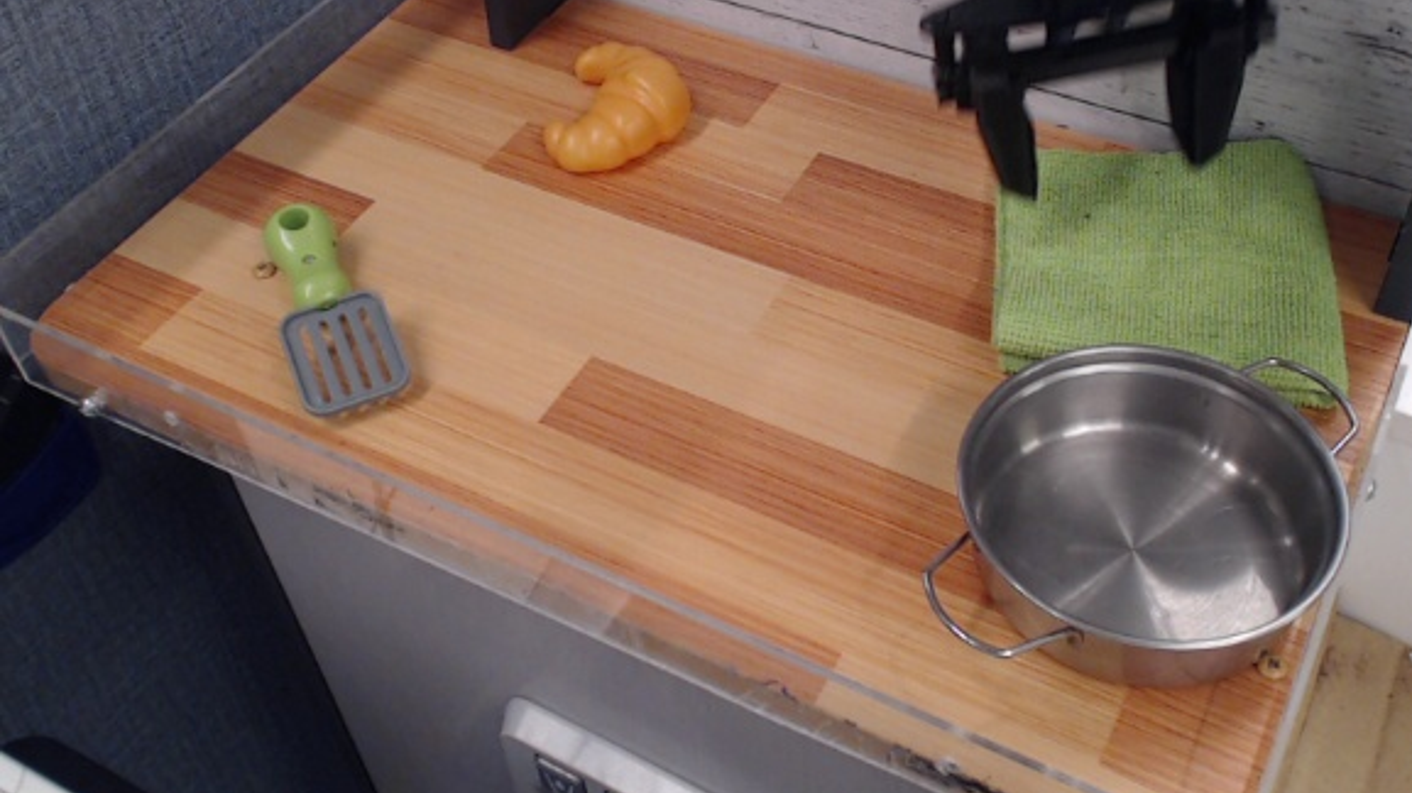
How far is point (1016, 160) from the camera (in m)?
0.458
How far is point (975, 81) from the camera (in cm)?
43.9
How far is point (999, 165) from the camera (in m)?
0.460
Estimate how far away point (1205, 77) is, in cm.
44.1
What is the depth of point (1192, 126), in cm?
46.1
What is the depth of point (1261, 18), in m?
0.440
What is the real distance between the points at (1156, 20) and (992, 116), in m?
0.058
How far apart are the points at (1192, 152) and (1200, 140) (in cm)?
1.1
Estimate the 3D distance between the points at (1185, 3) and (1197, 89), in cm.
2.8
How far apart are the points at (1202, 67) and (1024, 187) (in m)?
0.065
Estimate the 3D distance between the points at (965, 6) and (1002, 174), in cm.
5.5
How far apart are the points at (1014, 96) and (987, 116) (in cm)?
1.0
